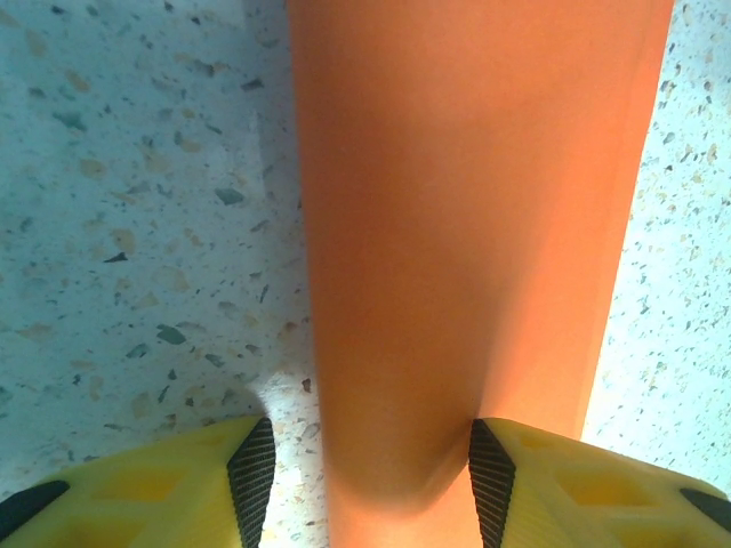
depth from camera for the spot at 531,188
About 8.7 cm
What's the depth of the spot at 242,153 in this frame?
About 7.1 cm
Camera distance of the spot at 249,162?
About 7.2 cm
Range to the spot at 210,343?
About 8.1 cm
Estimate the camera's range to the spot at 523,381.
About 10.9 cm
Need depth of the spot at 522,59 from the camera.
About 7.6 cm
The spot at 284,144 is how far from the camera?
About 7.4 cm
How far do you reckon the spot at 210,343 is from the spot at 522,59?
About 7.4 cm
